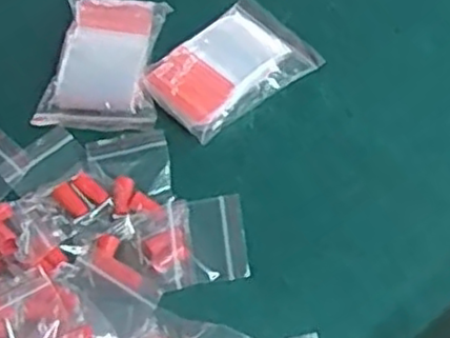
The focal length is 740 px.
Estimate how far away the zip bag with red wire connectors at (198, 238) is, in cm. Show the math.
Opposite edges: (131, 248), (244, 229)
Actual size ≈ 6.6 cm
Apparent size = √((244 − 131)² + (248 − 229)²) = 115 px
Distance from the camera = focal length × actual size / apparent size = 740 × 6.6 / 115 = 42.5 cm
